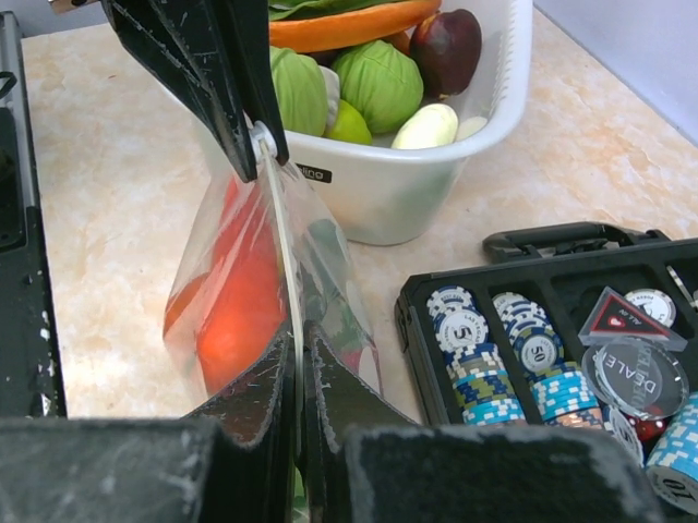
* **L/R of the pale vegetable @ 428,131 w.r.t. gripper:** Right
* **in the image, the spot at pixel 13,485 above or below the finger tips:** Below
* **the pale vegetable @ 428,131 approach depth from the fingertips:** 31 cm
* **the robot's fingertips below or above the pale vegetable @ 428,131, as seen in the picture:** Below
